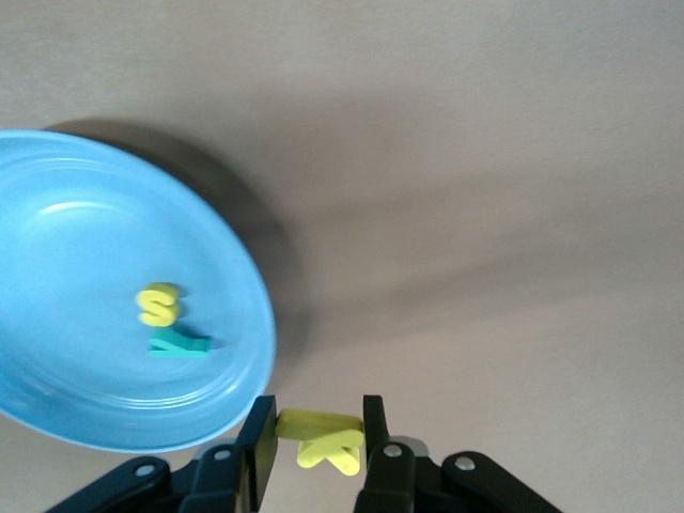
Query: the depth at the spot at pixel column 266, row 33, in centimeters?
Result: 17
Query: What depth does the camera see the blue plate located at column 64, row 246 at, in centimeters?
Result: 22
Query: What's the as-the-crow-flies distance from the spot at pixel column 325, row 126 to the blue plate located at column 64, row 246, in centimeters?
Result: 15
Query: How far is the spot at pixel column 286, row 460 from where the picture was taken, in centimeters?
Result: 29
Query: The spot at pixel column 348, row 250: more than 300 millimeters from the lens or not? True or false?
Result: false
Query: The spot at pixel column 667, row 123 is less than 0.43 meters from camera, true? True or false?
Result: true
